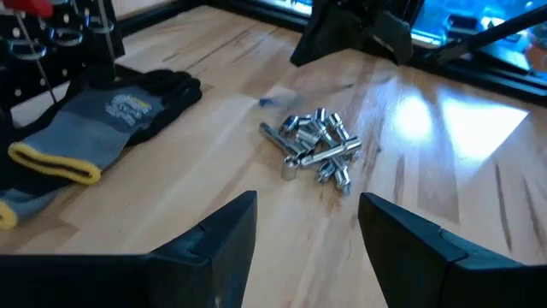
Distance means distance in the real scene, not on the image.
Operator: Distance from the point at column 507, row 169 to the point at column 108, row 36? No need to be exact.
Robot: About 506 mm.
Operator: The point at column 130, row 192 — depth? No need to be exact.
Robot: About 253 mm.
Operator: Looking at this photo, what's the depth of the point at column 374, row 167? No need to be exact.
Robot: About 321 mm.
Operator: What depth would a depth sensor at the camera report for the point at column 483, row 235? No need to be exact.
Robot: About 272 mm.
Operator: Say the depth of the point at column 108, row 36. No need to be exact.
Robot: About 302 mm.
